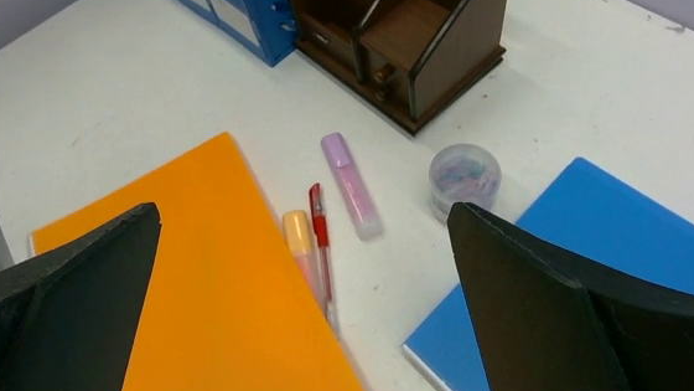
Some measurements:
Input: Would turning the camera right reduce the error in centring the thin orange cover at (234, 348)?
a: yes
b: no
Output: b
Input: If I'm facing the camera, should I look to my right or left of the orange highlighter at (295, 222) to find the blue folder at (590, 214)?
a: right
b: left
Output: b
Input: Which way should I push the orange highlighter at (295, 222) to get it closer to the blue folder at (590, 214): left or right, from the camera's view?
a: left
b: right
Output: b
